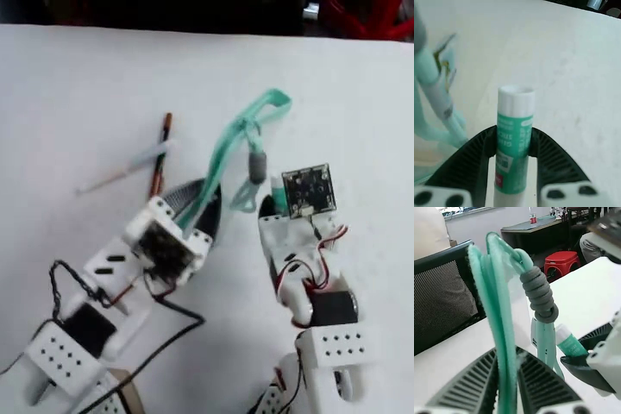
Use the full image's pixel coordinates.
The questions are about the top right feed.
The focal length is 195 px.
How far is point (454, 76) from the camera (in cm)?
27.6
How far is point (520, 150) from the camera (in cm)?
12.3
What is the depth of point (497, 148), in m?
0.125
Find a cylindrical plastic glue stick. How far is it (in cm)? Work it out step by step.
Position in the image: (513, 142)
Opposite edges: (512, 194), (516, 87)
Apparent size = sqrt((516 - 512)^2 + (194 - 87)^2) = 107 px
Physical size ≈ 7.1 cm
Distance = focal length * physical size / apparent size = 195 * 7.1 / 107 = 12.9 cm
